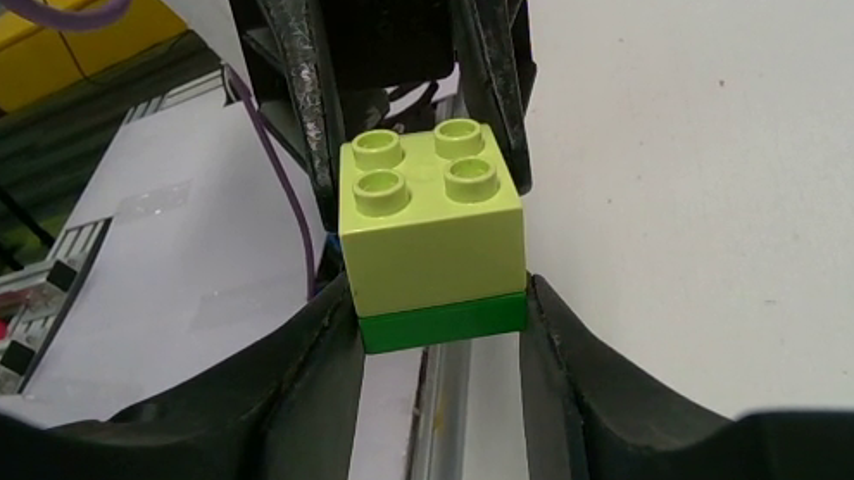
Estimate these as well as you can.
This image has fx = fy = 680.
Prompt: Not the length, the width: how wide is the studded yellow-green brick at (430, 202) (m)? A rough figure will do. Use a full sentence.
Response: For the studded yellow-green brick at (430, 202), the width is 0.03 m.

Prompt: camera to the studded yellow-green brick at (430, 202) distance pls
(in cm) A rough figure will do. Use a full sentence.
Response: The z-distance from the camera to the studded yellow-green brick at (430, 202) is 12 cm.

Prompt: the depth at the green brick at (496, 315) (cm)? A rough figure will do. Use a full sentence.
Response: The distance from the camera to the green brick at (496, 315) is 13 cm.

